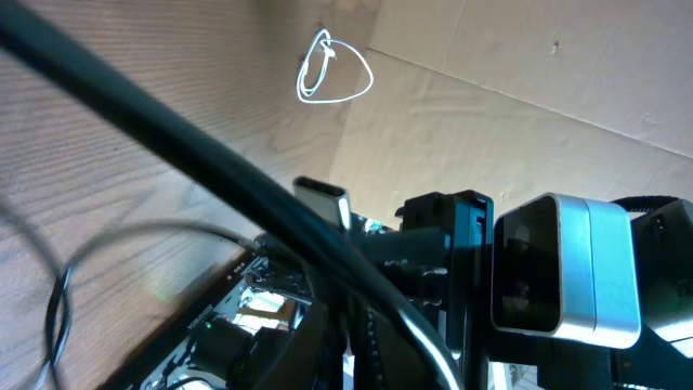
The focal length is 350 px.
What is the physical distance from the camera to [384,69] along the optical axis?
80.2 cm

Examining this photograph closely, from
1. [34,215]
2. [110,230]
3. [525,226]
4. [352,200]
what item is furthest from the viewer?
[352,200]

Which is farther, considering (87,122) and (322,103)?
(322,103)

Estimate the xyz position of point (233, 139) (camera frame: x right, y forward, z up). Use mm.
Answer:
(-130, 397, 63)

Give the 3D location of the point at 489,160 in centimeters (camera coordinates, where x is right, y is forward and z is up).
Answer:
(32.3, 80.4, 7.9)

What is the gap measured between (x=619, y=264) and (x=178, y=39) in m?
0.295

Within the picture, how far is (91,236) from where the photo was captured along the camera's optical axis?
0.845ft

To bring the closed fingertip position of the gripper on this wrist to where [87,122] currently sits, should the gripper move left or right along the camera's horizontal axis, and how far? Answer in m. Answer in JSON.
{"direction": "left", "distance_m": 0.164}

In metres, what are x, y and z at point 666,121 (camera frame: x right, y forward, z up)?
(0.614, 0.673, 0.142)

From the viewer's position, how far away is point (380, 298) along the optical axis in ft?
0.219

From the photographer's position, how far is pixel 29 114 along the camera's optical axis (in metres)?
0.186

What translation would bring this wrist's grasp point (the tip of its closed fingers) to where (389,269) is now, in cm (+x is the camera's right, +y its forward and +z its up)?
(1.7, 4.7, 0.4)

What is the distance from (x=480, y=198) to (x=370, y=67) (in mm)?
712

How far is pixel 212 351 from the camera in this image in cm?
42.6

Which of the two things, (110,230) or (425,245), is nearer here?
(425,245)

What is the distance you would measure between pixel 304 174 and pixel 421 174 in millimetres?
305

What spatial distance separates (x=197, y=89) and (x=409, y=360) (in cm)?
30.7

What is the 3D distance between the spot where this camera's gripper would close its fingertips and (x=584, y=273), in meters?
0.067

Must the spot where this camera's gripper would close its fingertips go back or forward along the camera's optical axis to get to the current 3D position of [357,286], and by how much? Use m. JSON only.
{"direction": "back", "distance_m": 0.030}

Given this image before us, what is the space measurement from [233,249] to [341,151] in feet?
1.489

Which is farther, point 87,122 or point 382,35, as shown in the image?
point 382,35

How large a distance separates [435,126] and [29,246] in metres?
0.744

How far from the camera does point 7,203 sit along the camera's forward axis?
0.193 meters

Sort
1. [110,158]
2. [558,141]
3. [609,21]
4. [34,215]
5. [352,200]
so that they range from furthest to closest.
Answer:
1. [352,200]
2. [558,141]
3. [609,21]
4. [110,158]
5. [34,215]

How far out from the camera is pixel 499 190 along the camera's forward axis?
2.691 feet

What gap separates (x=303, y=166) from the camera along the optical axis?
2.273 ft

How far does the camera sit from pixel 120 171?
260 mm
